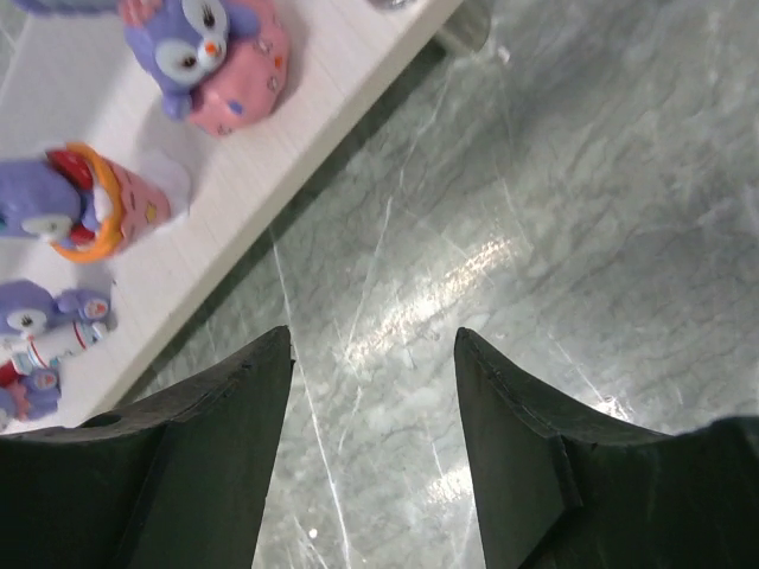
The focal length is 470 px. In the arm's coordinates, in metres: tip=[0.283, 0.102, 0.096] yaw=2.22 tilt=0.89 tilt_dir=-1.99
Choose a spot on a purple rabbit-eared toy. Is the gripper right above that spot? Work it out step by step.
Purple rabbit-eared toy: pixel (178, 38)
Where the gripper would land: (473, 300)
Offset right in the image ≈ -0.054 m
Offset up in the image ≈ 0.094 m
Image right, in the arm's axes = (cos(yaw), sin(yaw)) = (cos(2.22), sin(2.22)) = (-0.605, 0.797)
Image up, in the arm's axes = (-sin(yaw), cos(yaw)) = (-0.797, -0.605)
Move = offset right × image right + offset up × image up = -0.054 × (-0.605, 0.797) + 0.094 × (-0.797, -0.605) = (-0.042, -0.100) m
New position = tip + move = (0.283, 0.102) + (-0.042, -0.100) = (0.241, 0.002) m
Distance to move = √((-0.042)² + (-0.100)²) = 0.108 m
Lined up (within 0.02 m)? 0.108 ≥ 0.02, so no
